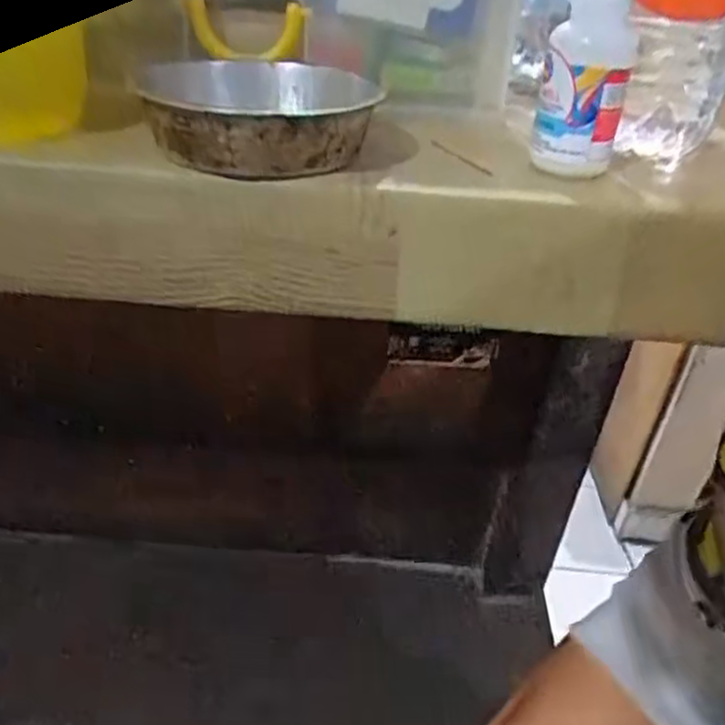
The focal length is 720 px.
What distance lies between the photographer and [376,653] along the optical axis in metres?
0.62

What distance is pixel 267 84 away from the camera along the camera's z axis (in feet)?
1.16

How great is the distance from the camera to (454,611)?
26.03 inches

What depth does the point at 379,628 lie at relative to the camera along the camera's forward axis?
63.5 centimetres

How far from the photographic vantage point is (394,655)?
24.49 inches

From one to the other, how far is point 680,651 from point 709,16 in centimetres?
28.5

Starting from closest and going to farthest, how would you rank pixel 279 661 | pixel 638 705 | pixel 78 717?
pixel 638 705 < pixel 78 717 < pixel 279 661

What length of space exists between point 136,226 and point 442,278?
133 mm

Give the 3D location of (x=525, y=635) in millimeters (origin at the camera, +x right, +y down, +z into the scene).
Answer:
(146, 245, 643)

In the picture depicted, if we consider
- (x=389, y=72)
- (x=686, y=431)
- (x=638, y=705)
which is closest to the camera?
(x=638, y=705)

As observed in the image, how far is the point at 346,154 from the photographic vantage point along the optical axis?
0.31m

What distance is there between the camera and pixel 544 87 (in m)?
0.31

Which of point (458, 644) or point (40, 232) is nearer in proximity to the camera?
point (40, 232)

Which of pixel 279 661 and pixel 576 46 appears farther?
pixel 279 661

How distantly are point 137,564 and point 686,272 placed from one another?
1.656 ft

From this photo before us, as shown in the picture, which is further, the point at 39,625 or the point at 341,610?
the point at 341,610

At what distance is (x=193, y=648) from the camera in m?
0.59

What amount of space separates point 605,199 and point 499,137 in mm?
93

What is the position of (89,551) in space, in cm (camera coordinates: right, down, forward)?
(-23.2, 16.1, 60.9)

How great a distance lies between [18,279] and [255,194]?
0.12m

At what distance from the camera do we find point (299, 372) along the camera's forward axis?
554 mm

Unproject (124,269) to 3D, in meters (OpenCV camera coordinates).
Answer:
(-0.105, -0.041, 0.317)

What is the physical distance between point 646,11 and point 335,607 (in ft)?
1.71
